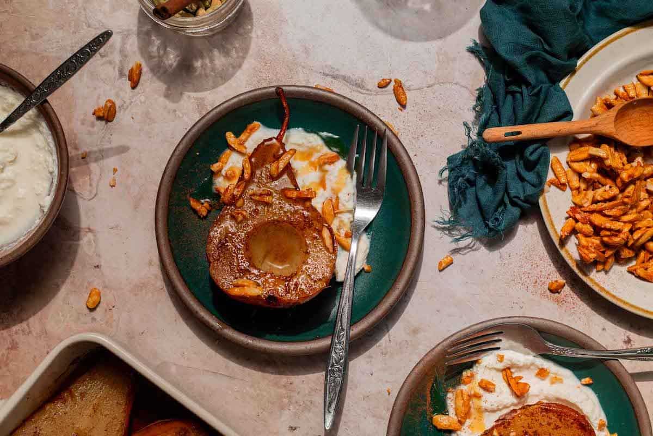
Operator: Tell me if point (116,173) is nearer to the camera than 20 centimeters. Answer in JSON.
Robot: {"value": false}
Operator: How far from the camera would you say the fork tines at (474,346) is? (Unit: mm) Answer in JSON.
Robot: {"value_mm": 485}
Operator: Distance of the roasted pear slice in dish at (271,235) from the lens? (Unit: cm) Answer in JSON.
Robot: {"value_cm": 47.9}
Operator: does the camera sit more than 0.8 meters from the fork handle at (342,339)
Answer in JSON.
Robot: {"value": false}
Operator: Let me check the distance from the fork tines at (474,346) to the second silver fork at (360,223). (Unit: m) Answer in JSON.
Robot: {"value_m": 0.104}
